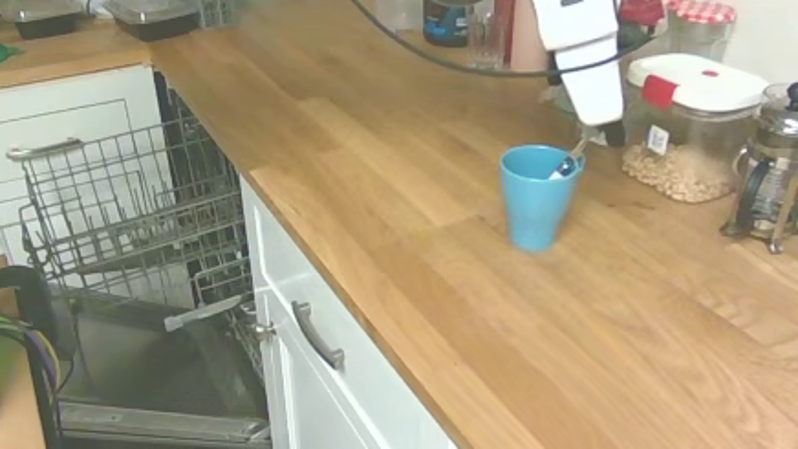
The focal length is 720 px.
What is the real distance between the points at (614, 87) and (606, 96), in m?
0.011
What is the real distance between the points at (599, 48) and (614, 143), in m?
0.182
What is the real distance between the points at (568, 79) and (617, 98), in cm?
4.5
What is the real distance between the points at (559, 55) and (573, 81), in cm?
2.5
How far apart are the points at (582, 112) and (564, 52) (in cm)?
5.6
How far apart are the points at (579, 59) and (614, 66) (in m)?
0.029
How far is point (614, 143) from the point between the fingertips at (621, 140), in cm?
1.2
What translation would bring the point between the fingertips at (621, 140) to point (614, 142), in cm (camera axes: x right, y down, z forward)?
-1.0, 0.2, -0.8
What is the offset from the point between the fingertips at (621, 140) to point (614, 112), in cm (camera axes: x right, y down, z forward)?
-5.1, -1.5, -13.8
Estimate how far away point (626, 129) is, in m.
0.740
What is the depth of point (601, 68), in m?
0.606
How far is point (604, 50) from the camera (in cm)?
60.2
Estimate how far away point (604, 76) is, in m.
0.609
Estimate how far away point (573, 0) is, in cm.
60.9
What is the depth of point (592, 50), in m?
0.606
